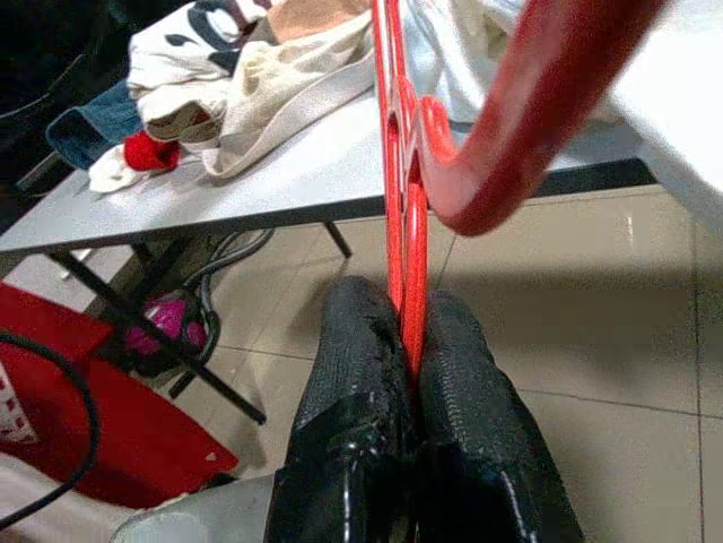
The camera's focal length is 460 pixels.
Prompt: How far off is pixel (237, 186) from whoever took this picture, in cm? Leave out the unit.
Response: 40.4

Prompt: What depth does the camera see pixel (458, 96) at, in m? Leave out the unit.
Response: 0.266

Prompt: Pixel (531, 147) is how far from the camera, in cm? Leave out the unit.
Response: 4.6

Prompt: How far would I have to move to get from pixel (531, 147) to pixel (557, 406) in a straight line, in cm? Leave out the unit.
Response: 88.9

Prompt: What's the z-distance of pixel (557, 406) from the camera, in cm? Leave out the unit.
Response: 82.3

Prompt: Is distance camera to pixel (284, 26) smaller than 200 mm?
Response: No

